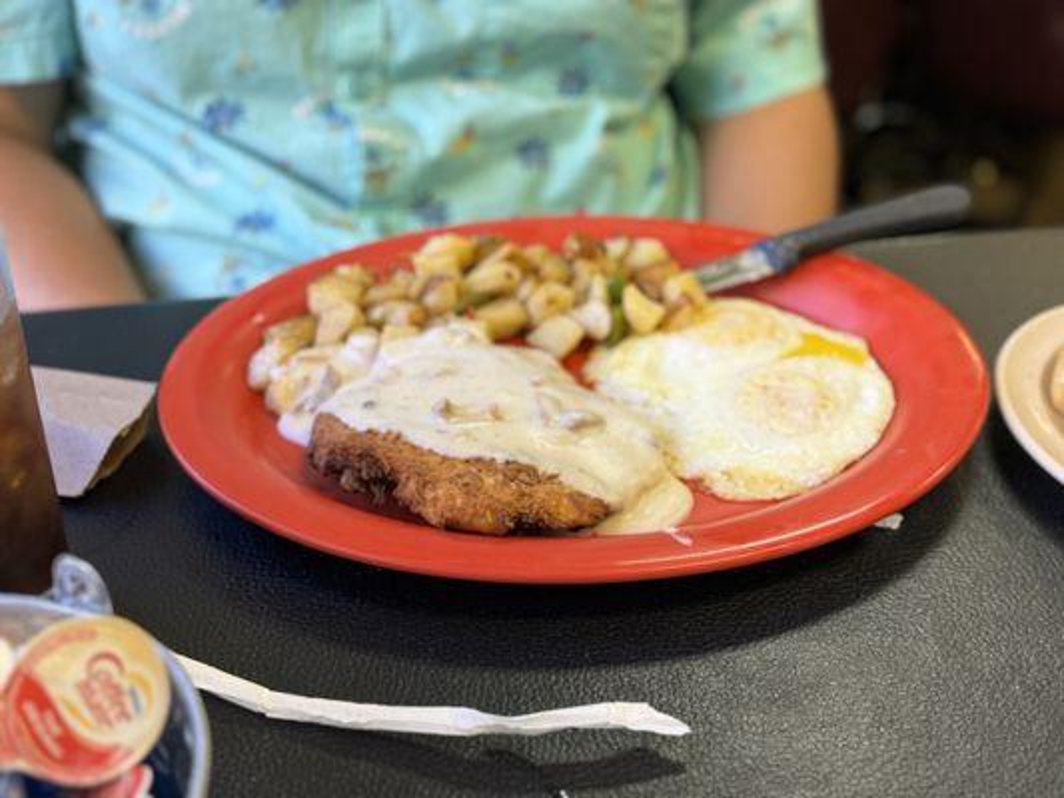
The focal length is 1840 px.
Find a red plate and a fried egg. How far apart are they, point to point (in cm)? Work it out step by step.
Red plate: pixel (711, 529), depth ≈ 61.1 cm
Fried egg: pixel (753, 399), depth ≈ 70.0 cm
Gap in the image plane ≈ 5.0 cm
Depth gap = 70.0 - 61.1 = 8.9 cm
Distance = √(gap in the image plane² + depth gap²) = √(5.0² + 8.9²) = 10.2 cm
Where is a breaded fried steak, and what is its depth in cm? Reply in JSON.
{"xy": [490, 439], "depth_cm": 64.1}
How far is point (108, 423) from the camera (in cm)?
67.7
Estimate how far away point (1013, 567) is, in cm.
62.5
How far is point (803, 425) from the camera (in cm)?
68.3
